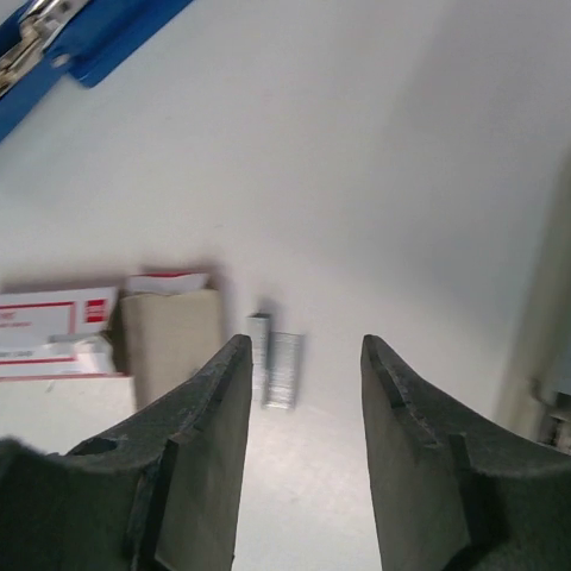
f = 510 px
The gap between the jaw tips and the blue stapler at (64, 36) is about 16 centimeters.
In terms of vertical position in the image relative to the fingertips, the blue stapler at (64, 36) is further up.
